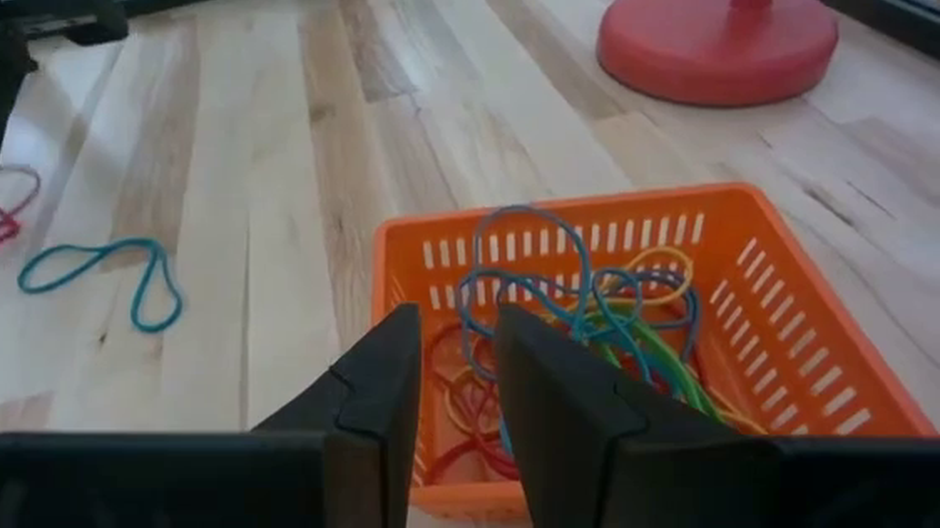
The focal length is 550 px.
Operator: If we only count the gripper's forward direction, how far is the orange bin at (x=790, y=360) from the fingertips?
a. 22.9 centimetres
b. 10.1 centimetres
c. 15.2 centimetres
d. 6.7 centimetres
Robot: d.
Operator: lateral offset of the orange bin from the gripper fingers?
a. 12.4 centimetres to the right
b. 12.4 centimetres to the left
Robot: a.
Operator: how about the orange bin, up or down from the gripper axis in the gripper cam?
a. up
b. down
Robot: b.
